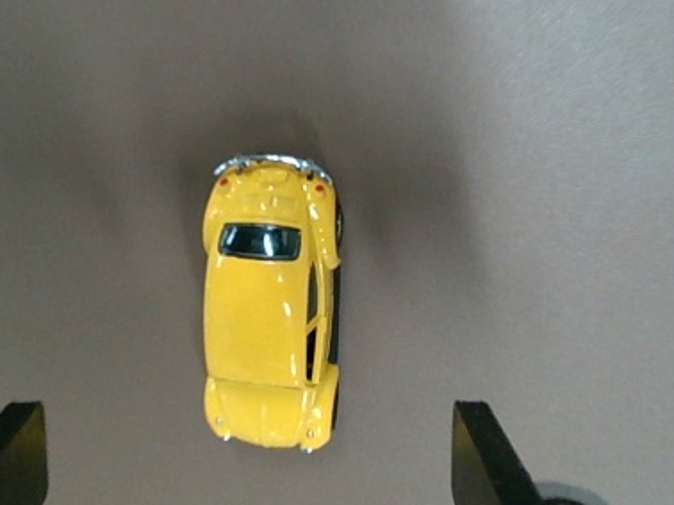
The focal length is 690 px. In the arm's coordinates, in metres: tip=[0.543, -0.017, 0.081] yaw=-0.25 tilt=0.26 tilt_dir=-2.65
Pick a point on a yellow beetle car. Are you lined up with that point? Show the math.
Yellow beetle car: pixel (275, 222)
Going straight down, the gripper lands at: (294, 307)
Gap right in the picture ≈ -0.007 m
Gap up in the picture ≈ 0.025 m
Picture right, in the arm's axes = (cos(yaw), sin(yaw)) = (cos(-0.25), sin(-0.25)) = (0.969, -0.247)
Picture up, in the arm's axes = (-sin(yaw), cos(yaw)) = (0.247, 0.969)
Move = gap right · picture right + gap up · picture up = -0.007 · (0.969, -0.247) + 0.025 · (0.247, 0.969) = (-0.001, 0.026) m
Target = tip + move = (0.543, -0.017) + (-0.001, 0.026) = (0.542, 0.009) m
Distance to move = √((-0.001)² + 0.026²) = 0.026 m
Lined up (within 0.02 m)? 0.026 ≥ 0.02, so no
